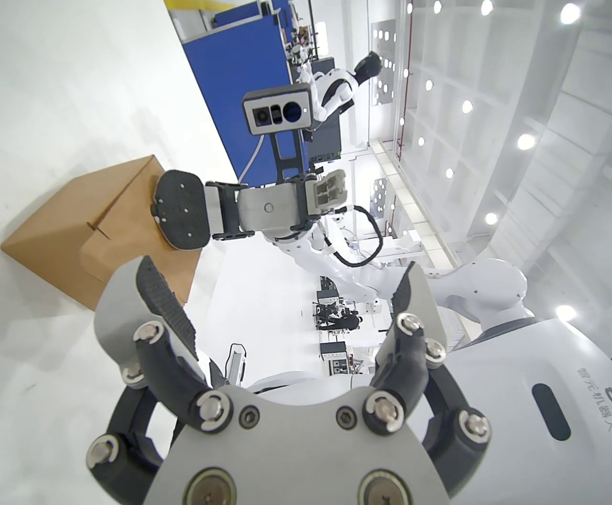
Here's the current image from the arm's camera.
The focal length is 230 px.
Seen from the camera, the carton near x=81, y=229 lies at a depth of 11.6 centimeters.
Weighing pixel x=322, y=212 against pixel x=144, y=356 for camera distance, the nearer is pixel x=144, y=356.
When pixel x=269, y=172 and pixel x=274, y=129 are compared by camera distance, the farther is pixel x=269, y=172.
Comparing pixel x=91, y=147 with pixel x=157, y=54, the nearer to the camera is pixel x=91, y=147.
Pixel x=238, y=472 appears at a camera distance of 4.8 centimeters.
